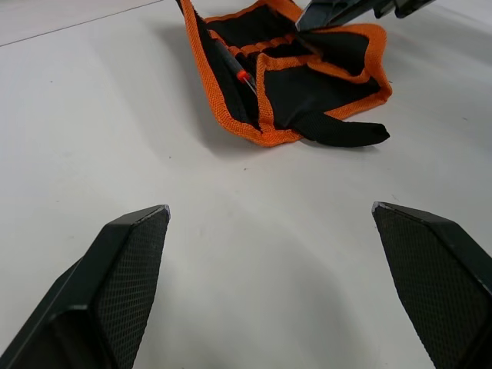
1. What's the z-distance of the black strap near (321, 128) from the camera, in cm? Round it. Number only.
19
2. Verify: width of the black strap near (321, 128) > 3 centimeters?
No.
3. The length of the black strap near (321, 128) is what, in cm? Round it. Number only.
6
